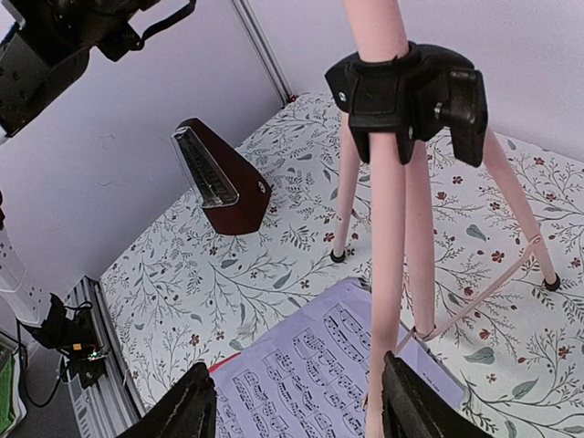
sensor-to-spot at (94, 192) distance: 618 millimeters.
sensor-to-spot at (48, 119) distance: 491 millimeters.
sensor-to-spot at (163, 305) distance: 489 millimeters.
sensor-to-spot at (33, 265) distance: 560 millimeters.
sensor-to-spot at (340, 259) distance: 414 millimeters.
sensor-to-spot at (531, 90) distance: 348 millimeters.
